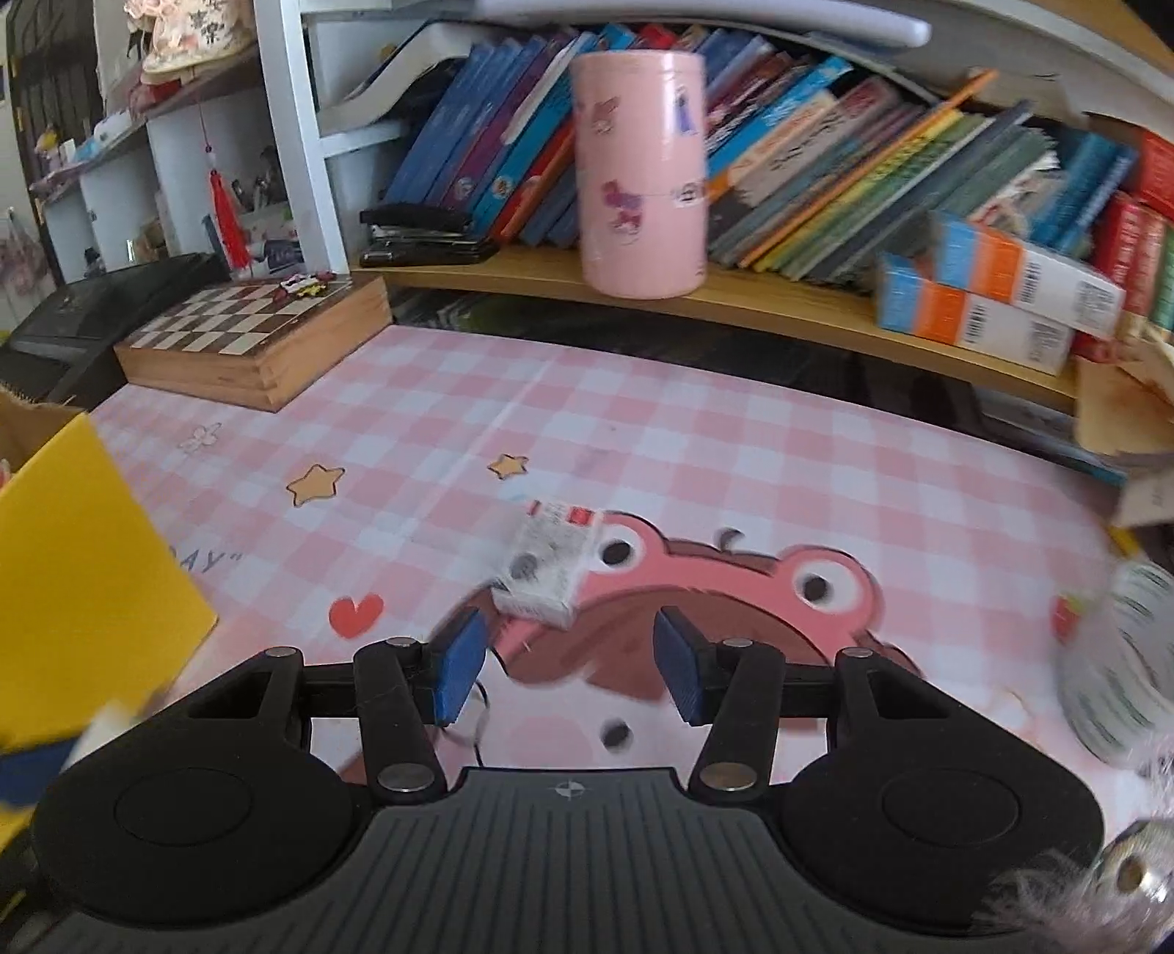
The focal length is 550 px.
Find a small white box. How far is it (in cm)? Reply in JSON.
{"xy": [548, 561], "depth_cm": 20.8}
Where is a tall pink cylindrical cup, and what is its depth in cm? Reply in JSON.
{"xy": [637, 100], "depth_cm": 25.0}
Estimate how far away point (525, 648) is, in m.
0.196
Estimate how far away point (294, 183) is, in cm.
37.6
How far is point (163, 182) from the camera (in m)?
0.530
